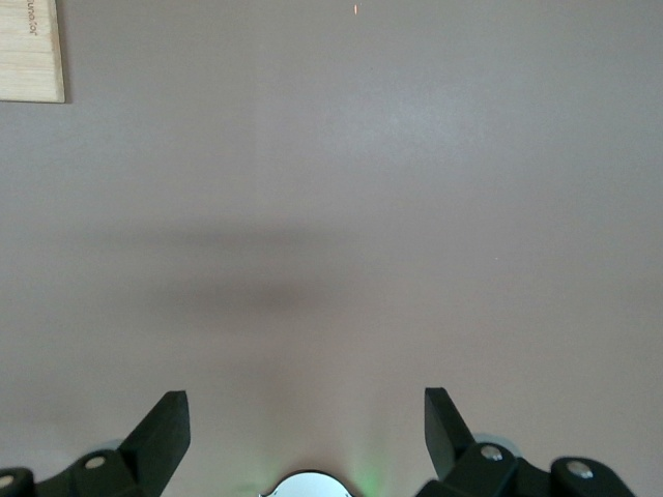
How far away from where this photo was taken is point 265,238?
0.615 metres

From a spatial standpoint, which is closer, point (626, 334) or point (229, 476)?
point (626, 334)

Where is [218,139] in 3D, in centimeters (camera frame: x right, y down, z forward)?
(-17.0, -16.3, 58.6)

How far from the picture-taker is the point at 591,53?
550 millimetres

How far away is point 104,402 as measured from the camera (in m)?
0.681

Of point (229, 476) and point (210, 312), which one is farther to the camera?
point (229, 476)

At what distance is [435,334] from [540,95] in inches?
15.20

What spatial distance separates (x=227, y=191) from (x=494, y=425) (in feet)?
1.913

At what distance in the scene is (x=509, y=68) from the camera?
0.556 metres

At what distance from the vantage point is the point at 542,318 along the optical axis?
63.2 cm

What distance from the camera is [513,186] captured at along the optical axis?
59.1 centimetres

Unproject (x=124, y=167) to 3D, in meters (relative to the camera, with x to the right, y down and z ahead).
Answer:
(-0.314, -0.124, 0.597)

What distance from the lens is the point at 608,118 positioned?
567 mm

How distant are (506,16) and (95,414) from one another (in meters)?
0.898

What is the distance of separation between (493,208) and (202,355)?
0.517 meters

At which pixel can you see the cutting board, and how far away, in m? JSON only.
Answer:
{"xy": [32, 49], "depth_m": 0.549}

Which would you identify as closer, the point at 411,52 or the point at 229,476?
the point at 411,52

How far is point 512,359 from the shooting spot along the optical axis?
64.8 centimetres
